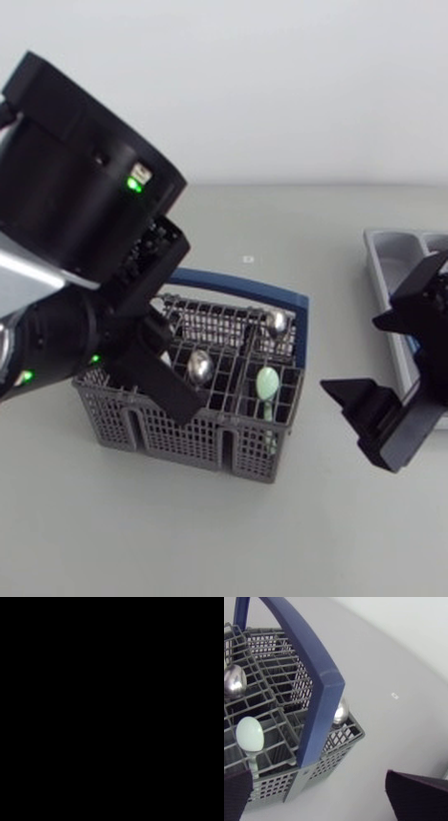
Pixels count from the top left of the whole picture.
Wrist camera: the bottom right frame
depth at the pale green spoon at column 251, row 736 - 146 millimetres.
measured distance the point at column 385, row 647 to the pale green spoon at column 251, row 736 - 604 millimetres.
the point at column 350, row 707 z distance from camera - 426 millimetres.
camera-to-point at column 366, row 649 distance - 612 millimetres.
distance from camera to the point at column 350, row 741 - 217 millimetres.
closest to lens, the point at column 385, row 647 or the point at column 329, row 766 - The point at column 329, row 766.
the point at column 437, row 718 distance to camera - 511 millimetres.
